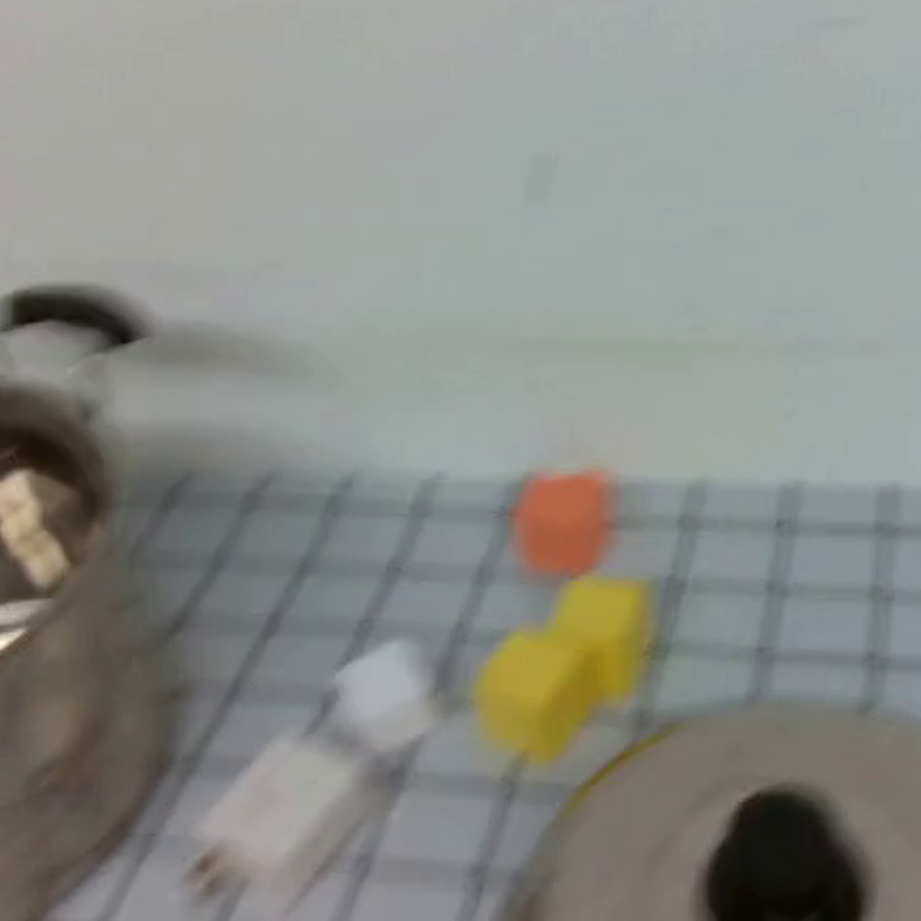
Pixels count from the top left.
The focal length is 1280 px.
Sweeping your eyes across the image from right to left, which do you reach first, the white adapter @ (x=287, y=805) or the orange block @ (x=563, y=518)?
[A] the orange block
[B] the white adapter
[A]
After a pan to centre the white adapter @ (x=287, y=805) that stops halfway, on which side of centre does the white adapter @ (x=287, y=805) remain, left or right?
[A] left
[B] right
[A]
If your eyes travel up the frame, which of the white adapter @ (x=287, y=805) or the orange block @ (x=563, y=518) is the final one they meet?
[A] the orange block
[B] the white adapter
[A]
